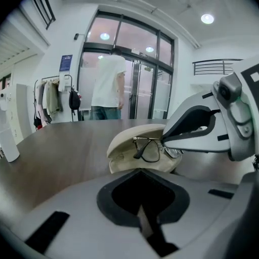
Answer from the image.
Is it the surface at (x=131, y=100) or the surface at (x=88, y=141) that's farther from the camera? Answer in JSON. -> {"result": "surface at (x=131, y=100)"}
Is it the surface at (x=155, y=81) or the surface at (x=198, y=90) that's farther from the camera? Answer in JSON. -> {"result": "surface at (x=198, y=90)"}
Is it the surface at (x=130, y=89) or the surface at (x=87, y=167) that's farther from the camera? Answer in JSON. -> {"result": "surface at (x=130, y=89)"}
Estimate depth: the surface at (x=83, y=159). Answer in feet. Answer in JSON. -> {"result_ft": 0.6}
